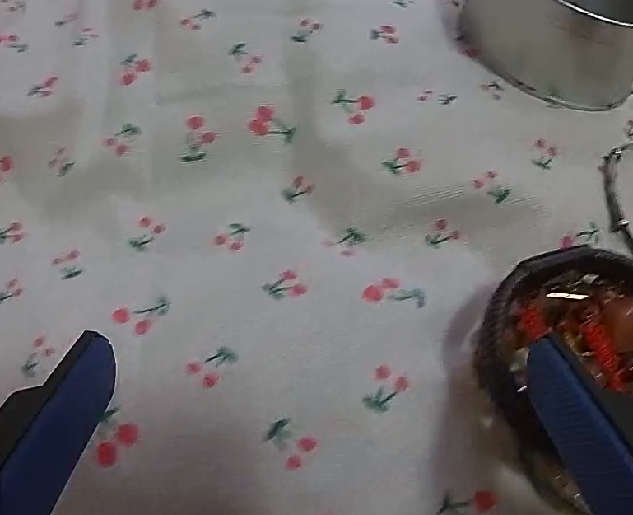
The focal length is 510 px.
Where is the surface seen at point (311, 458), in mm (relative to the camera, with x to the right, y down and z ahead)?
(-1, 53, 127)

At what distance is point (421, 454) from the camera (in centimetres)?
12.7

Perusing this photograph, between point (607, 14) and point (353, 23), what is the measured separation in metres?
0.146

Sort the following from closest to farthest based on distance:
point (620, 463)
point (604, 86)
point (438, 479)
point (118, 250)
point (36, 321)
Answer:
point (620, 463)
point (438, 479)
point (36, 321)
point (118, 250)
point (604, 86)

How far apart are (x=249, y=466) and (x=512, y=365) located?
0.074 metres

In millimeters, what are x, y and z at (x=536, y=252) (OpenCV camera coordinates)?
(76, 0, 164)

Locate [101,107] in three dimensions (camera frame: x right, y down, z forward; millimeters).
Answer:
(-87, -58, 185)

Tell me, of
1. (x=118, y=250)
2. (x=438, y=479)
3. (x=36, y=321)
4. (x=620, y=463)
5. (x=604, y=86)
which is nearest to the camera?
(x=620, y=463)

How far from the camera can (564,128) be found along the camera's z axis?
0.190 meters

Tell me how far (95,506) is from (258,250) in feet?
0.317

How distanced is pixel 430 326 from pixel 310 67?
0.112 meters

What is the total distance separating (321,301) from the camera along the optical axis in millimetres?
152

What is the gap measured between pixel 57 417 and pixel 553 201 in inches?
6.62

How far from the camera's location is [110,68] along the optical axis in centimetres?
19.2

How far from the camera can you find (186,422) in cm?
13.1

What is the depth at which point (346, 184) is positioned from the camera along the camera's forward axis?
0.177 meters

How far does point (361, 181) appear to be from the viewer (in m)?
0.176

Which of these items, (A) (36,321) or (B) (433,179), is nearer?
(A) (36,321)

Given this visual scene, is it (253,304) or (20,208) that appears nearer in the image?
(253,304)

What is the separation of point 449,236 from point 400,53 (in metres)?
0.086

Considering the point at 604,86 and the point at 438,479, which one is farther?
the point at 604,86

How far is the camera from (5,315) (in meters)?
0.148

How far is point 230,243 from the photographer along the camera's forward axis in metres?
0.172
